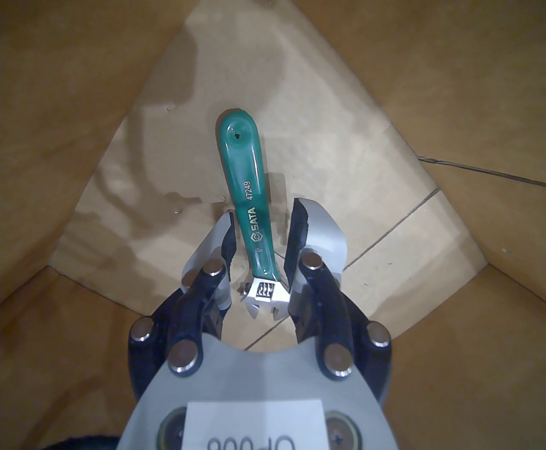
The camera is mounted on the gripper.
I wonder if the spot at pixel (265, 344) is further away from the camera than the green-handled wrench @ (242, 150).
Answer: Yep
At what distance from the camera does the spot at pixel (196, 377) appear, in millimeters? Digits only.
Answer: 54
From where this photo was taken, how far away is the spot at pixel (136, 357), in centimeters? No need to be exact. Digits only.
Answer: 6
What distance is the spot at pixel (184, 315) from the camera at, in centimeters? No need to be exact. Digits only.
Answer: 7
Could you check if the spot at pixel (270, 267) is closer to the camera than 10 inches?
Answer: Yep
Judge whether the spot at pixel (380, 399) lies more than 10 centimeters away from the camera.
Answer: Nope
